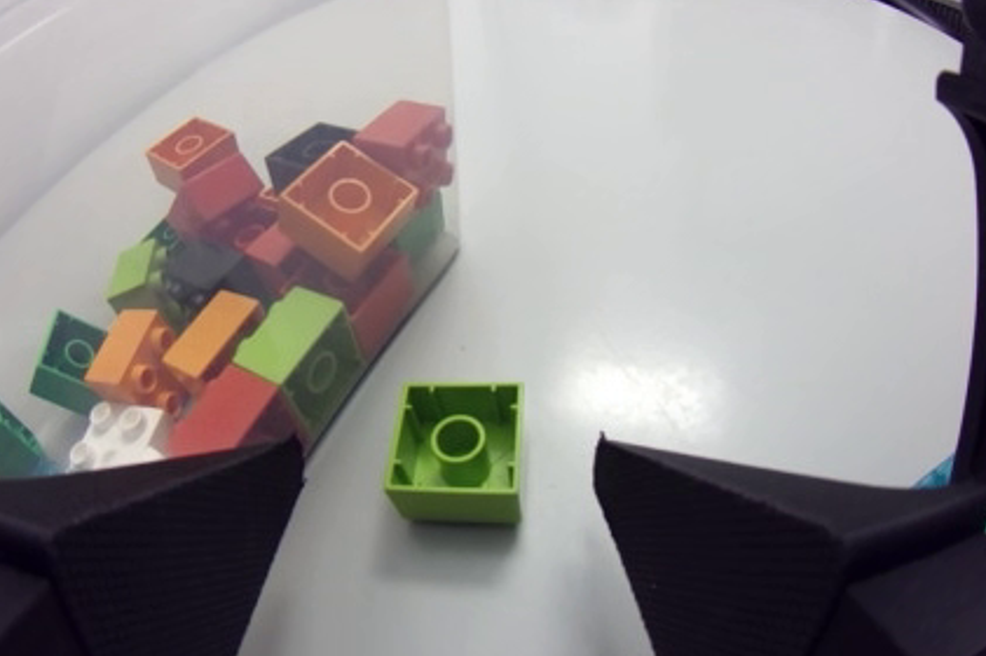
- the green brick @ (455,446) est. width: 3.2 cm
